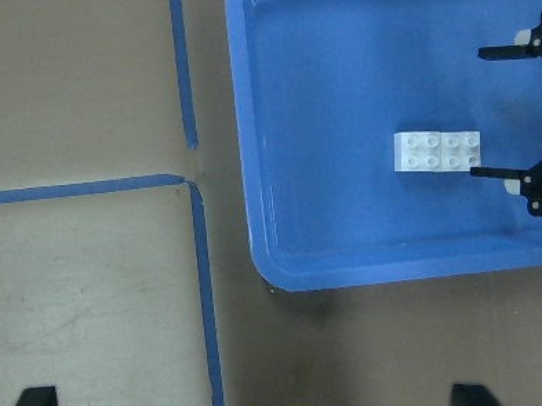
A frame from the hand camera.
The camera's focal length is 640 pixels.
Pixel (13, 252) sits 513 millimetres from the camera.
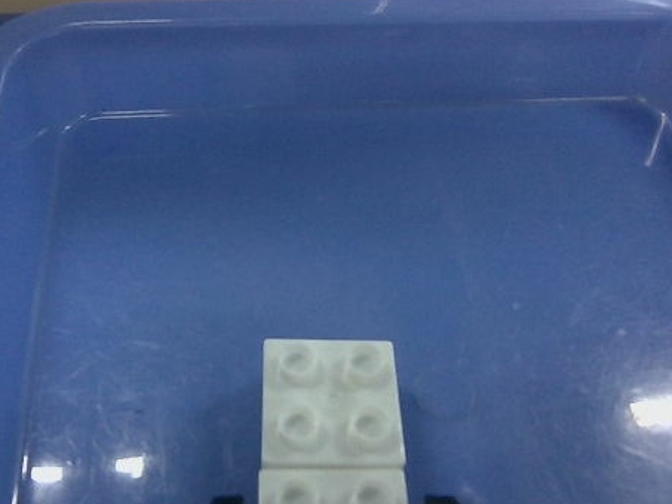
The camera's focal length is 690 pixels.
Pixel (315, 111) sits 251 millimetres from the camera.
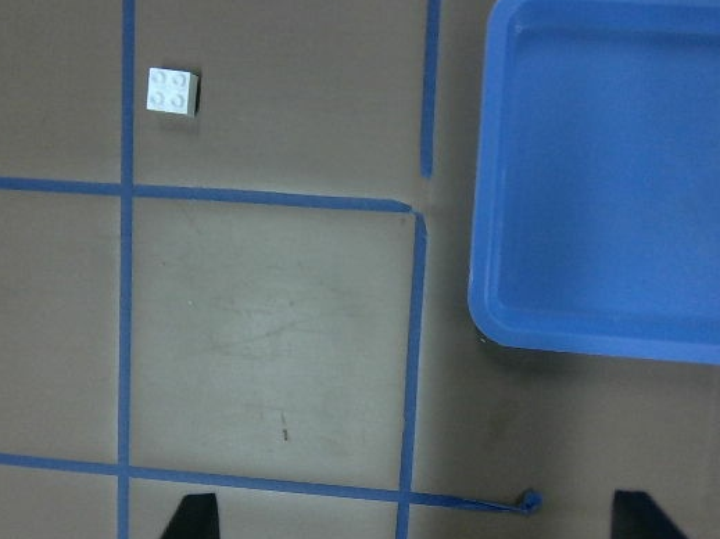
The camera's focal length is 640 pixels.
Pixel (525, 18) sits 457 millimetres from the camera.
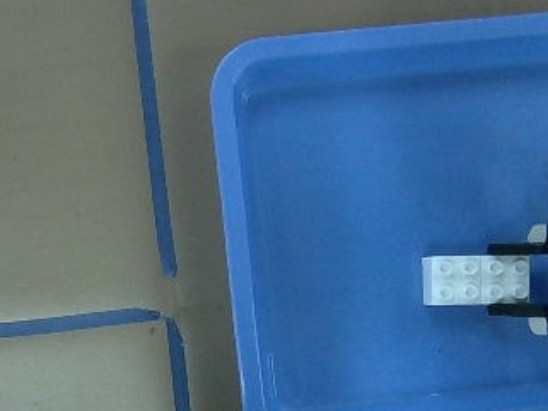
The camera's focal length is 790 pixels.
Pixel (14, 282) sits 507 millimetres from the camera.
